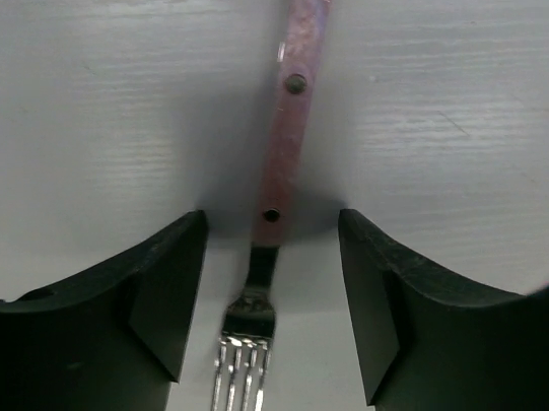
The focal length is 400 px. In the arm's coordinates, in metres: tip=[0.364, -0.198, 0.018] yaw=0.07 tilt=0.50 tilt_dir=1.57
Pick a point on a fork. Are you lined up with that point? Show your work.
Fork: pixel (246, 342)
Spot straight below the gripper: (270, 215)
Gap right in the image: about -0.012 m
Gap up in the image: about -0.065 m
Image right, in the arm's axes = (cos(yaw), sin(yaw)) = (cos(0.07), sin(0.07)) = (0.998, 0.070)
Image up, in the arm's axes = (-sin(yaw), cos(yaw)) = (-0.070, 0.998)
Move = gap right * image right + gap up * image up = -0.012 * (0.998, 0.070) + (-0.065) * (-0.070, 0.998) = (-0.007, -0.066) m
Target = tip + move = (0.364, -0.198) + (-0.007, -0.066) = (0.357, -0.264) m
Distance to move = sqrt((-0.007)^2 + (-0.066)^2) = 0.066 m
Lined up (within 0.02 m)? 0.066 >= 0.02, so no
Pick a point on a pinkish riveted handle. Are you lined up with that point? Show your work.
Pinkish riveted handle: pixel (306, 48)
Spot straight below the gripper: (270, 215)
Gap right in the image: about 0.013 m
Gap up in the image: about 0.061 m
Image right, in the arm's axes = (cos(yaw), sin(yaw)) = (cos(0.07), sin(0.07)) = (0.998, 0.070)
Image up, in the arm's axes = (-sin(yaw), cos(yaw)) = (-0.070, 0.998)
Move = gap right * image right + gap up * image up = 0.013 * (0.998, 0.070) + 0.061 * (-0.070, 0.998) = (0.009, 0.062) m
Target = tip + move = (0.364, -0.198) + (0.009, 0.062) = (0.373, -0.136) m
Distance to move = sqrt(0.009^2 + 0.062^2) = 0.063 m
Lined up (within 0.02 m)? 0.063 >= 0.02, so no
